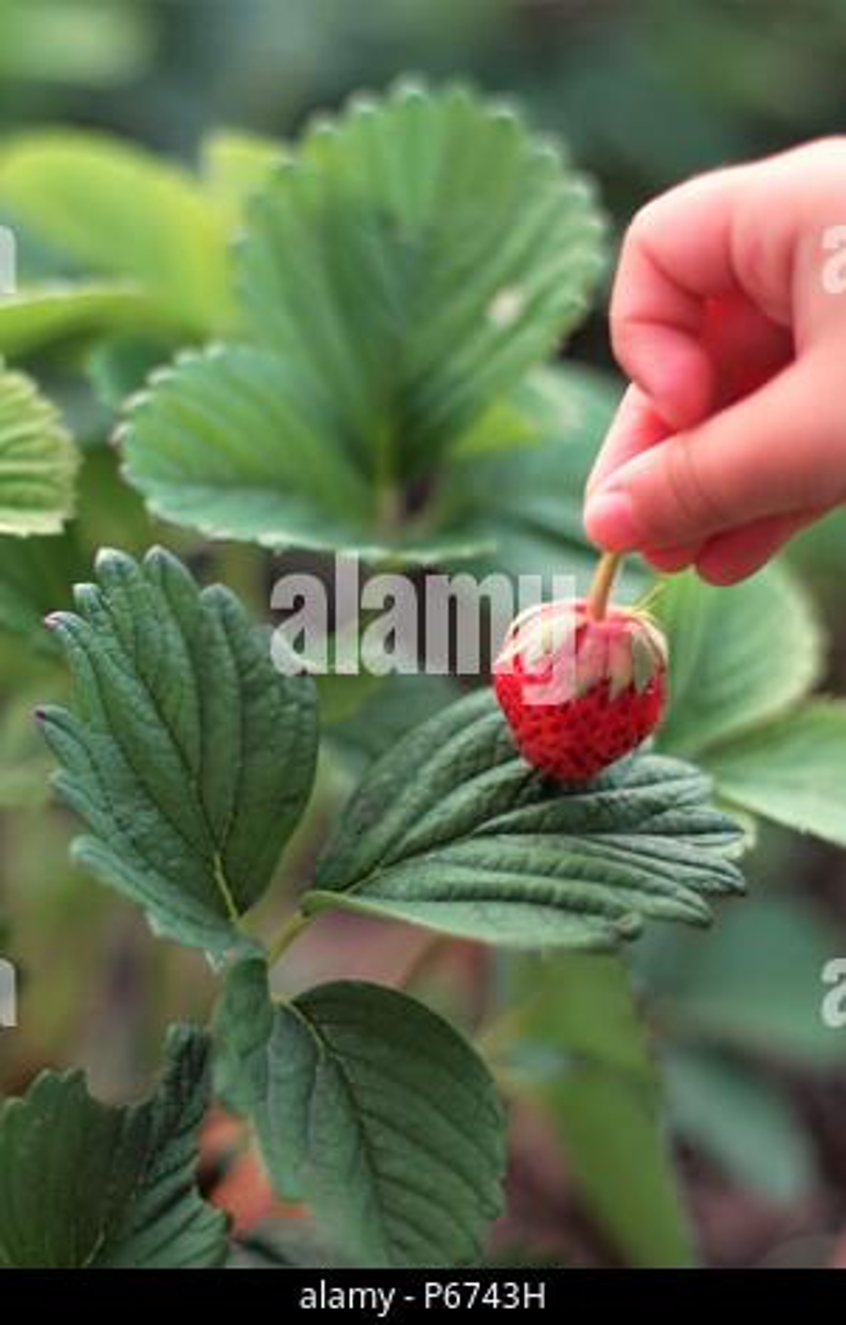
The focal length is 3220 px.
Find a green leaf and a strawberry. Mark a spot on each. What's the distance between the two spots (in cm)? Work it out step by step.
Green leaf: at (525, 844), depth ≈ 48.8 cm
Strawberry: at (582, 683), depth ≈ 47.6 cm
Difference in the image plane ≈ 2.6 cm
Depth difference = 48.8 − 47.6 = 1.2 cm
Total distance = √(difference in the image plane² + depth difference²) = √(2.6² + 1.2²) = 2.9 cm
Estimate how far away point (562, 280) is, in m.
0.624
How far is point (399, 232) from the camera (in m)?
0.646
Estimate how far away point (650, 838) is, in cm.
48.7
